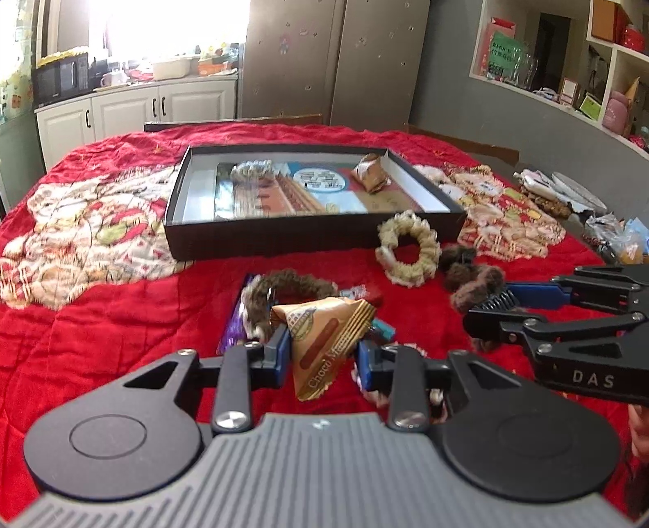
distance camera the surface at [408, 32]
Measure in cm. The surface at [408, 32] sits about 120.7 cm away.
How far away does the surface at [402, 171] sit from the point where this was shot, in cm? Estimated at 45.1 cm.
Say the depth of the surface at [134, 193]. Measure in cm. 35.4 cm, roughly.
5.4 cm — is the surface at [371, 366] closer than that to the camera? No.
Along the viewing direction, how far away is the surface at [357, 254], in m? I'd estimate 0.305 m.
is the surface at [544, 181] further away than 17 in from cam Yes.
